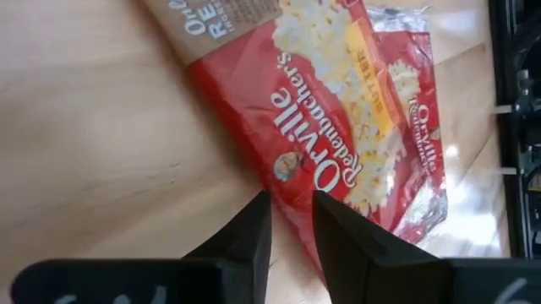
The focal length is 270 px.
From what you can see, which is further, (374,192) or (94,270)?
(374,192)

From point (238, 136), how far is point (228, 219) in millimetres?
32

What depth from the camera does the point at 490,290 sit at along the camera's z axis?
0.04 meters

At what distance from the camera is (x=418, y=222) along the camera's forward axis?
18.6 centimetres

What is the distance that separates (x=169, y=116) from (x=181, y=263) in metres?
0.06

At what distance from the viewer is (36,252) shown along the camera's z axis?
6.7 cm

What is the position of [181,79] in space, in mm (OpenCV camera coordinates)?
(-29, -25, 91)

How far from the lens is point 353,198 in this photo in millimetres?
132

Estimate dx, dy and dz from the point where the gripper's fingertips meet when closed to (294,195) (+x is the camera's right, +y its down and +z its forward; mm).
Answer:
(0, -2, 1)

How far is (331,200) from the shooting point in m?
0.10

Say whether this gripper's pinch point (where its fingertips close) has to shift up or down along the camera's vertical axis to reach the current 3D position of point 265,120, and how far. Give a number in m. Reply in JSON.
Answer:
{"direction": "up", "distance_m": 0.031}

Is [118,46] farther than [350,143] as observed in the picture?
No

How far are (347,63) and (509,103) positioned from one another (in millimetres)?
468

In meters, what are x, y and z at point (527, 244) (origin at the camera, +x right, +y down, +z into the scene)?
(0.467, 0.163, 0.487)

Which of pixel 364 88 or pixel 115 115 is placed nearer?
pixel 115 115

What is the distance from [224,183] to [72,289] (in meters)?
0.07

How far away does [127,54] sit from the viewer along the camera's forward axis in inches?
3.17

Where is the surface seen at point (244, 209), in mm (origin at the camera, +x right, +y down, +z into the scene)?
(-7, 17, 86)

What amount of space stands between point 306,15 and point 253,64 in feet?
0.12

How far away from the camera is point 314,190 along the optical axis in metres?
0.11

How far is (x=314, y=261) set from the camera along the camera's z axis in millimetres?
121

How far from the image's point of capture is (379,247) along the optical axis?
62 mm

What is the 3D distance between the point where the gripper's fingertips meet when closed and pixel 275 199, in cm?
0.7

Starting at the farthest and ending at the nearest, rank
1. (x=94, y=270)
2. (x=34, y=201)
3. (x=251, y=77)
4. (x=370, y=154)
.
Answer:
(x=370, y=154), (x=251, y=77), (x=34, y=201), (x=94, y=270)

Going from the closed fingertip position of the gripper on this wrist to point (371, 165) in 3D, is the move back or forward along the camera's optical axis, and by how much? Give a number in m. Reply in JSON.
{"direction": "forward", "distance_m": 0.030}

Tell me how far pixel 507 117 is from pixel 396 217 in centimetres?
43.1

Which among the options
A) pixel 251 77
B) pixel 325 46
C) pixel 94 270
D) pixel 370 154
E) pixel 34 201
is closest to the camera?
pixel 94 270
